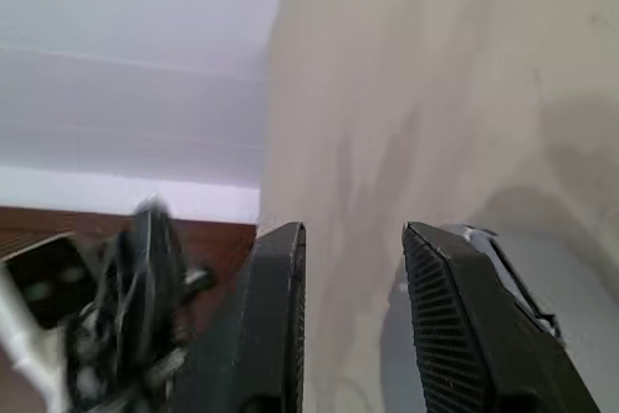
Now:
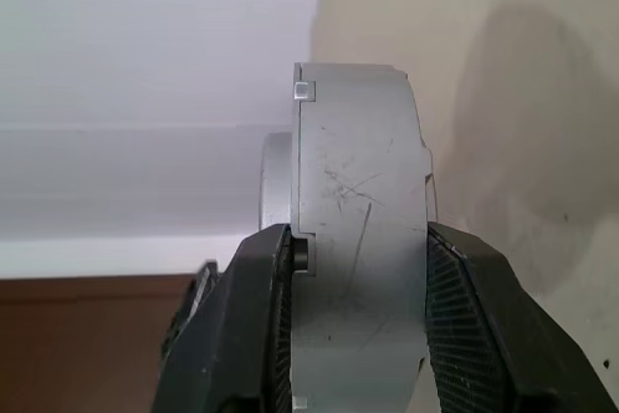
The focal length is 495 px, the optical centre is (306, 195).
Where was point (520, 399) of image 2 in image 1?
on the gripper
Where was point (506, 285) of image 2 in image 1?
on the gripper
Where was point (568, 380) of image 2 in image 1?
on the gripper
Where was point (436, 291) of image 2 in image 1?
on the gripper
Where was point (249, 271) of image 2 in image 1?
on the gripper
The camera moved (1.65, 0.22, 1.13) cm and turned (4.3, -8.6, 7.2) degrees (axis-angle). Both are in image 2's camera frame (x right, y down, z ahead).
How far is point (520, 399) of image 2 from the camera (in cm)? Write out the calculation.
Same point in image 1: it moves with the camera, so can't triangulate
Depth: about 5.8 cm
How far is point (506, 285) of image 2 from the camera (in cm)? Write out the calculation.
Same point in image 1: it moves with the camera, so can't triangulate
Depth: about 7.2 cm
